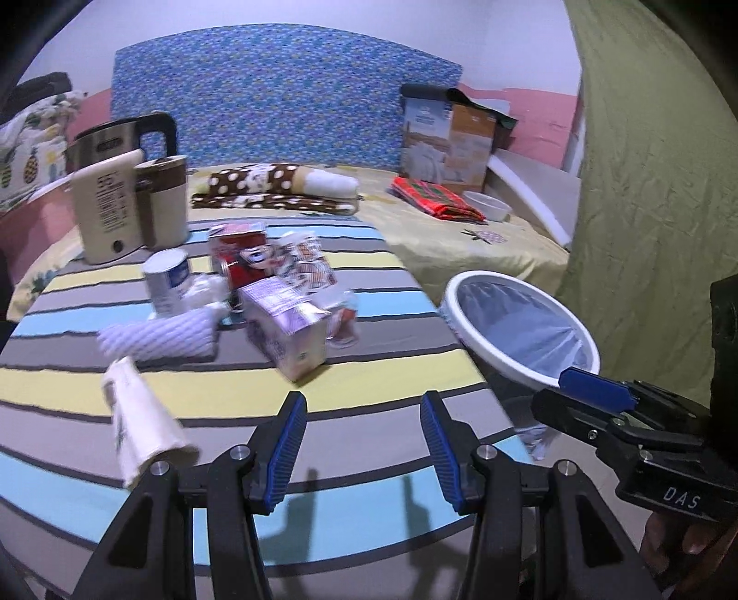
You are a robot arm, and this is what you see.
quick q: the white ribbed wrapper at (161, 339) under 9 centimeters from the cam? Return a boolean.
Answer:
false
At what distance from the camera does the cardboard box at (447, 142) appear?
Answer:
103.6 centimeters
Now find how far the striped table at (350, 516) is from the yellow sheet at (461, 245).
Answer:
72.9 centimeters
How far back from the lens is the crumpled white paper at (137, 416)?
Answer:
11.8 centimeters
